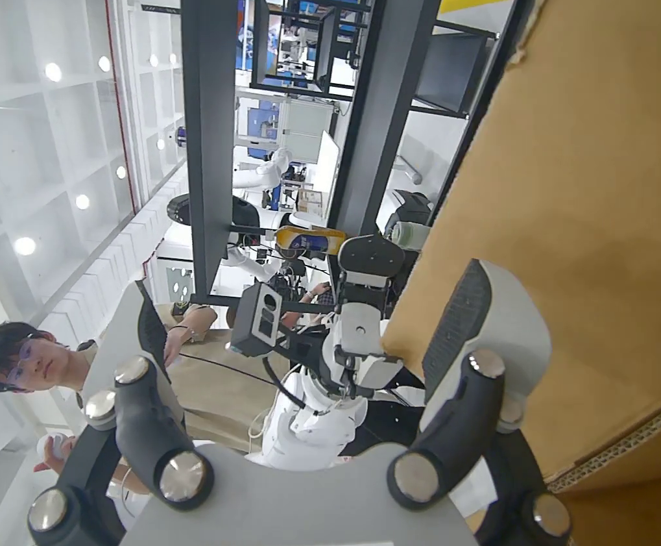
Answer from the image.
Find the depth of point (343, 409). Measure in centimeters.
I'd estimate 36.7 cm.
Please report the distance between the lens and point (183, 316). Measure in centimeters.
92.8 cm or so.
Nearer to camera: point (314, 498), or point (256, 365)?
Should be point (314, 498).
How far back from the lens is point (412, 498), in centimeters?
Somewhere near 5.6 cm.
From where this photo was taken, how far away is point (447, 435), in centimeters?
About 6.4 cm.
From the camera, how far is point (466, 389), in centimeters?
It's 6.8 cm away.
